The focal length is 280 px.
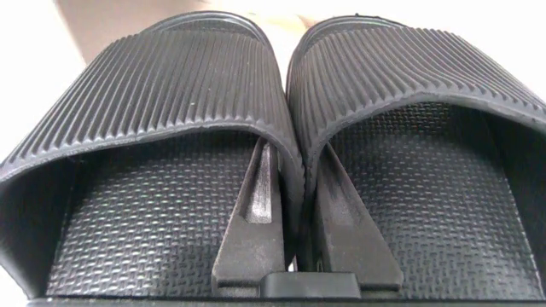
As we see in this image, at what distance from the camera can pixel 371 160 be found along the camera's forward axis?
0.523 feet

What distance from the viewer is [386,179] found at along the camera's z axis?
0.158m

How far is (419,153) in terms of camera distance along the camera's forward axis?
163 millimetres

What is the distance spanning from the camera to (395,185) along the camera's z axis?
6.27 inches

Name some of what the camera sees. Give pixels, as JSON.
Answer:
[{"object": "black slippers", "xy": [188, 94]}]
